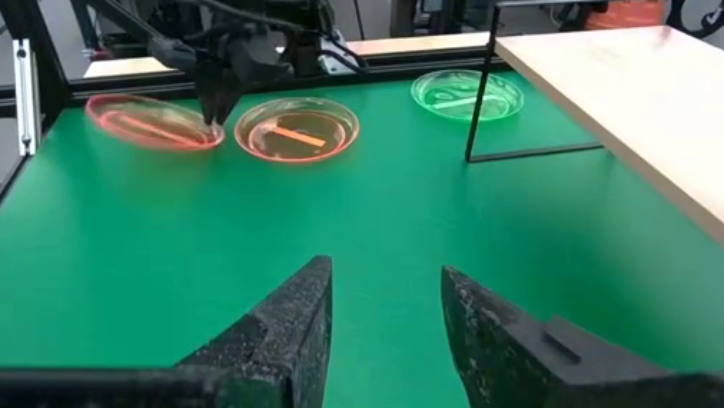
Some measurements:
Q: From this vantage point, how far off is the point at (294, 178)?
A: Roughly 19.7 inches
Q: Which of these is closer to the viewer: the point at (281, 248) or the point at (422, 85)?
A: The point at (281, 248)
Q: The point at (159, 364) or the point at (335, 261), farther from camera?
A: The point at (335, 261)
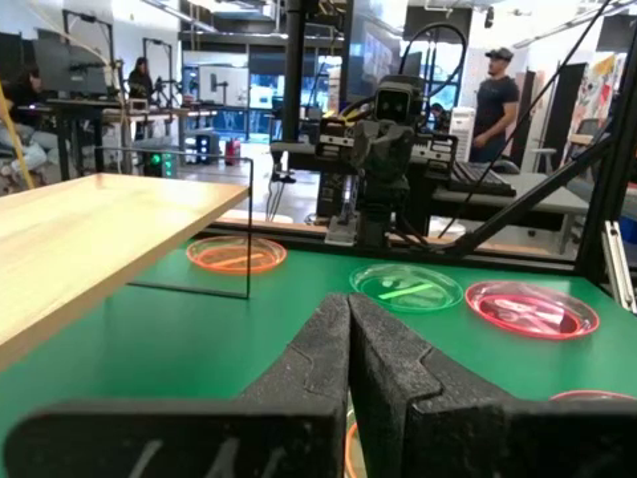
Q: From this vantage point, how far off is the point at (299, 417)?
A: Roughly 1.3 inches
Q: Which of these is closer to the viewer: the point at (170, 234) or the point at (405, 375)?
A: The point at (405, 375)
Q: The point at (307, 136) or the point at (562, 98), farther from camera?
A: The point at (562, 98)
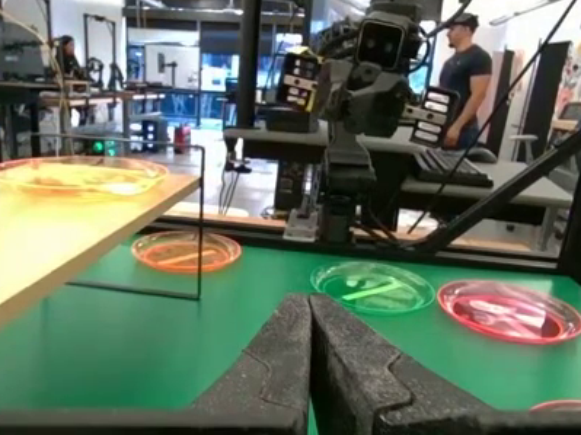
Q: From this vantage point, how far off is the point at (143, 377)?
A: Roughly 15.6 inches
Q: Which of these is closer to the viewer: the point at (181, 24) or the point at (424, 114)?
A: The point at (424, 114)
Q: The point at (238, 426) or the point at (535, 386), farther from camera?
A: The point at (535, 386)
